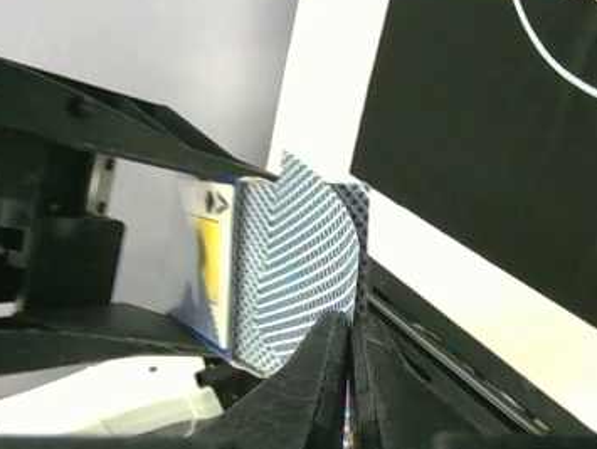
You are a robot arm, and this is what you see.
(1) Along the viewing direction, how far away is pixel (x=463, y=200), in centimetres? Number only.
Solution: 48.6
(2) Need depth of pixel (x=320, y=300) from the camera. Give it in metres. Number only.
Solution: 0.181
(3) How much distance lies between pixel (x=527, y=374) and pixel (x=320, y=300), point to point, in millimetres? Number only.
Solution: 298
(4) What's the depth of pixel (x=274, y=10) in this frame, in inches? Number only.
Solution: 29.7
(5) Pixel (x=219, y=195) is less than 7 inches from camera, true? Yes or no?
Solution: No
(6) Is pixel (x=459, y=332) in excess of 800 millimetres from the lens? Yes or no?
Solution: No
